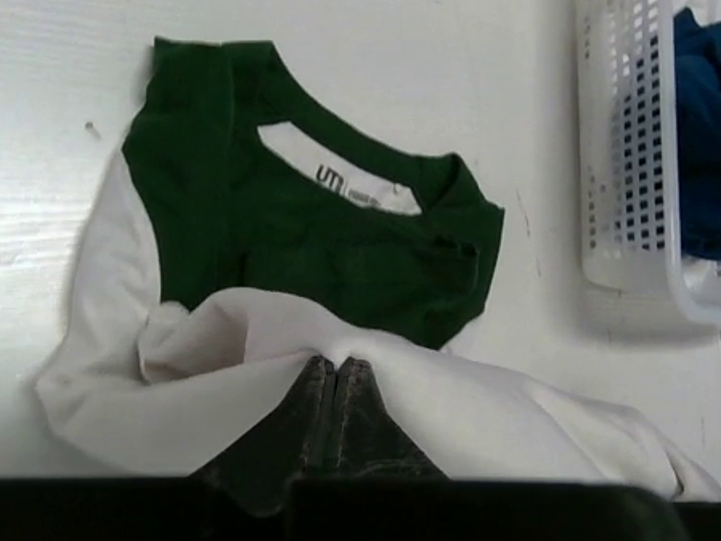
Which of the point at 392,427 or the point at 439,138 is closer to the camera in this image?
the point at 392,427

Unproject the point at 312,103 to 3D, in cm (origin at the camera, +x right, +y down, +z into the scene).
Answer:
(-2.9, -10.1, 38.8)

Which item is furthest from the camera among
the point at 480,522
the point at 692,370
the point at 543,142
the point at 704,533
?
the point at 692,370

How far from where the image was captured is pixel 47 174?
30.4cm

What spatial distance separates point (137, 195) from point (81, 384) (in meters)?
0.095

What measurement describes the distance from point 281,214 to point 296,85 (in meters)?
0.078

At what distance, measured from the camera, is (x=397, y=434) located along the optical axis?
0.095m

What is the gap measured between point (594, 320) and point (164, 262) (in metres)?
0.367

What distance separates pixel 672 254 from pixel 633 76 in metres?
0.143

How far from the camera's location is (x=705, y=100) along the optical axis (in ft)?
1.365

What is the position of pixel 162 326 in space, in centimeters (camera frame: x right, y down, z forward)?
(-9.5, 2.7, 30.1)

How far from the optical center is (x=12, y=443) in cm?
28.5

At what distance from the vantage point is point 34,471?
28.9 cm

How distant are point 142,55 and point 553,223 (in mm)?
328

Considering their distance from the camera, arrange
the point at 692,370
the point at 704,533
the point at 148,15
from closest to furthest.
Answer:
the point at 704,533, the point at 148,15, the point at 692,370

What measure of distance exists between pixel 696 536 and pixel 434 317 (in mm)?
189

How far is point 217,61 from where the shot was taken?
0.340 meters

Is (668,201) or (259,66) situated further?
(668,201)

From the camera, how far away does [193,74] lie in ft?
1.101

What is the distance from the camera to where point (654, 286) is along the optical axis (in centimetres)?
43.6

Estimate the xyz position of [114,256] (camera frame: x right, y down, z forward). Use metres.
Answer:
(-0.118, -0.007, 0.304)

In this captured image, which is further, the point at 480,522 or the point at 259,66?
the point at 259,66

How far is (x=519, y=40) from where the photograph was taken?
0.502m
